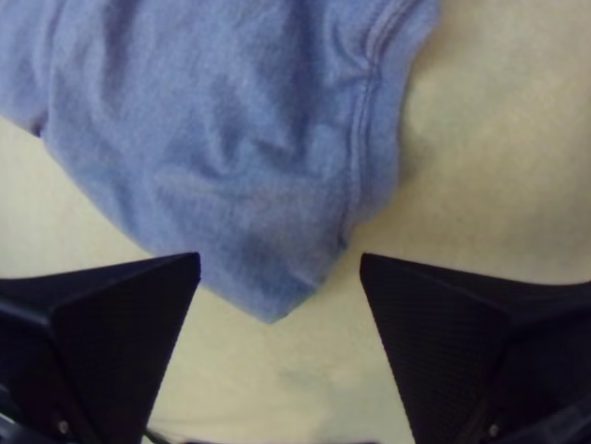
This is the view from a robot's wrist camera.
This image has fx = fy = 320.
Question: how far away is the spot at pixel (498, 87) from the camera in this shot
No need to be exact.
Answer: roughly 4 inches

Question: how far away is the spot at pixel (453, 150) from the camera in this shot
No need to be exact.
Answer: roughly 5 inches

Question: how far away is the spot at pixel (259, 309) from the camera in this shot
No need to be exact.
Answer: roughly 6 inches

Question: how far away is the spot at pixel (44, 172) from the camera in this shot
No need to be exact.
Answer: roughly 7 inches

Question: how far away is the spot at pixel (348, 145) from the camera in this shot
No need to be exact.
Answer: roughly 5 inches

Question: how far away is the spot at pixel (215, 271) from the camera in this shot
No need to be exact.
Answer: roughly 6 inches

